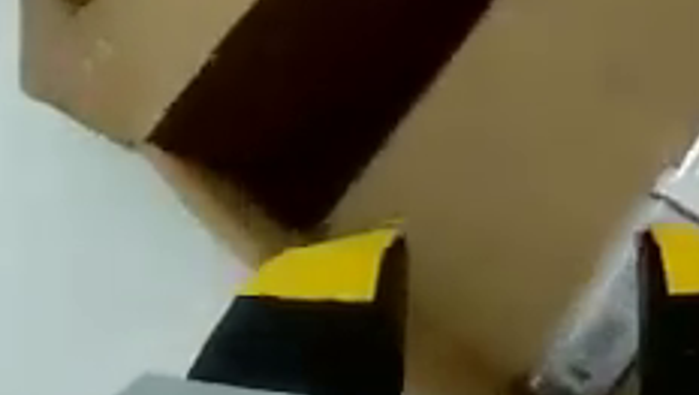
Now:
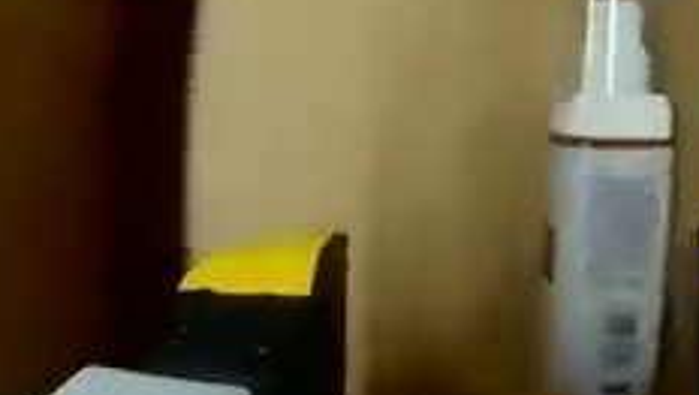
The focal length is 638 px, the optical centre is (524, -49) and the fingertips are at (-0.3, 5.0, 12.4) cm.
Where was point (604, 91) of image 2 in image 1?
[692, 177]
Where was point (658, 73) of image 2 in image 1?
out of view
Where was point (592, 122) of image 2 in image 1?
[672, 187]
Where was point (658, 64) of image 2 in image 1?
out of view
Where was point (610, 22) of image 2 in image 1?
out of view
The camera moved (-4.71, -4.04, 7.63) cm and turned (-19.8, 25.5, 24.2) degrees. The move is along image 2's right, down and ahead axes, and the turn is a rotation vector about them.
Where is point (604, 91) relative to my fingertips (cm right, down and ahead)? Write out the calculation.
Match in image 1: (692, 177)
Lens distortion: too large to triangulate
Depth by eye: about 14.7 cm
Right of the camera = (x - centre x) * depth / focal length = (604 - 524) * 14.7 / 638 = 1.8 cm
Down from the camera = (y - centre y) * depth / focal length = (91 - (-49)) * 14.7 / 638 = 3.2 cm
Offset = (right, down, depth) - fingertips = (1.8, 3.2, 14.7) - (-0.3, 5.0, 12.4) = (2.1, -1.8, 2.3) cm
Would closing now pinch that exact spot? no
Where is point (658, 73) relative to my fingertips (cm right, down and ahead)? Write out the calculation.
Match in image 1: out of view, so can't triangulate
Depth by eye: about 16.7 cm
Right of the camera = (x - centre x) * depth / focal length = (658 - 524) * 16.7 / 638 = 3.5 cm
Down from the camera = (y - centre y) * depth / focal length = (73 - (-49)) * 16.7 / 638 = 3.2 cm
Offset = (right, down, depth) - fingertips = (3.5, 3.2, 16.7) - (-0.3, 5.0, 12.4) = (3.8, -1.8, 4.3) cm
Would closing now pinch that exact spot? no
